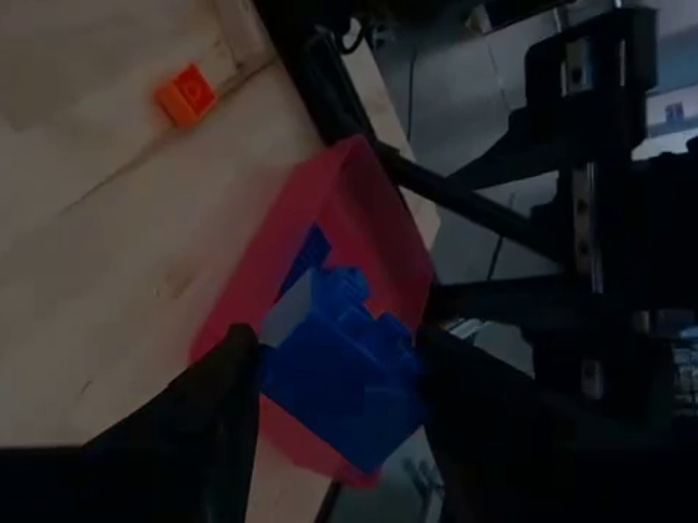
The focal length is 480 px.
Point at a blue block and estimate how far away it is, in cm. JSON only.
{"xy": [341, 346], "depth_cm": 9.1}
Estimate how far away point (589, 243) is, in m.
0.228
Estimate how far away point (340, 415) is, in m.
0.094
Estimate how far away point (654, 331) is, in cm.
21.6
